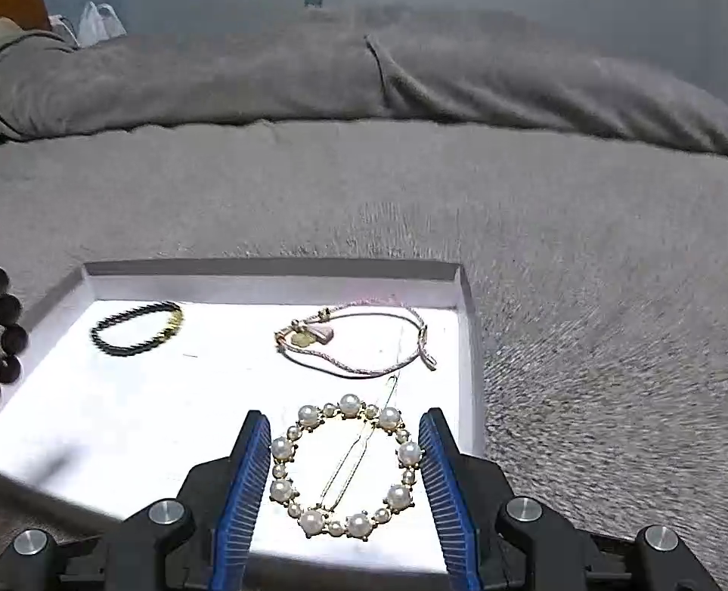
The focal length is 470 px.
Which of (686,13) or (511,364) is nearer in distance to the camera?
(511,364)

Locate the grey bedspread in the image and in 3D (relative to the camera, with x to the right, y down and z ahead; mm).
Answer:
(649, 345), at (184, 30, 257)

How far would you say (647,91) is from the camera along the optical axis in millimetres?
571

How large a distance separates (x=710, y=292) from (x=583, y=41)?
0.999m

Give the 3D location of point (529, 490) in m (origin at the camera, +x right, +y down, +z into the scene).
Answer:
(0.075, 0.086, 0.187)

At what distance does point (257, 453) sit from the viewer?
0.103 m

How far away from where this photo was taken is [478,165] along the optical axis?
0.506 metres

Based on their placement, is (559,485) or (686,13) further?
(686,13)

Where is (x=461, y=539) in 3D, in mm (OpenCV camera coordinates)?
(18, 43, 73)

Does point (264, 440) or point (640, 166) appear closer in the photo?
point (264, 440)

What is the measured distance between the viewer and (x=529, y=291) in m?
0.311

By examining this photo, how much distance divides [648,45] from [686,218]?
2072 mm

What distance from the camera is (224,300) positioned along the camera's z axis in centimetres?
31.4

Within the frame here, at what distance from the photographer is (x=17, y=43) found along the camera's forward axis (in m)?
0.855

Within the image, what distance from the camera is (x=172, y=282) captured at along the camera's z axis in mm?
315

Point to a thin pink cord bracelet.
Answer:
(358, 338)

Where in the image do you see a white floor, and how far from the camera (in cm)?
(176, 408), 24.0 cm

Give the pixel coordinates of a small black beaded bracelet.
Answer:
[137, 328]

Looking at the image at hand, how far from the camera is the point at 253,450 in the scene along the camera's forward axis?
0.100 meters

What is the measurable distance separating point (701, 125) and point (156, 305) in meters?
0.768

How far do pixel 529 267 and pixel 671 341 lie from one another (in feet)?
0.400
